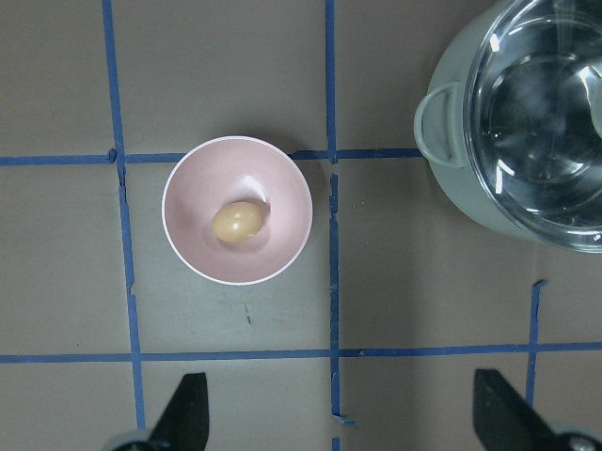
**Using pixel coordinates with the origin at the top-left corner, does the lid at (533,91) have a smaller x value than the small tan-brown oval egg at (239,220)?**
No

**If you scanned the image starting at its left edge, which would you reach last, the small tan-brown oval egg at (239,220) or the lid at (533,91)?**
The lid

**If you cropped rows off the bottom of the photo one at a time, which of the small tan-brown oval egg at (239,220) or the lid at (533,91) would disappear first?**
The small tan-brown oval egg

**If someone claimed the round pink bowl at (229,169) is larger than the small tan-brown oval egg at (239,220), would they be in error?**
No

**If the robot must push one through a tight opening, which is the safer choice, the round pink bowl at (229,169) or the small tan-brown oval egg at (239,220)?**
The small tan-brown oval egg

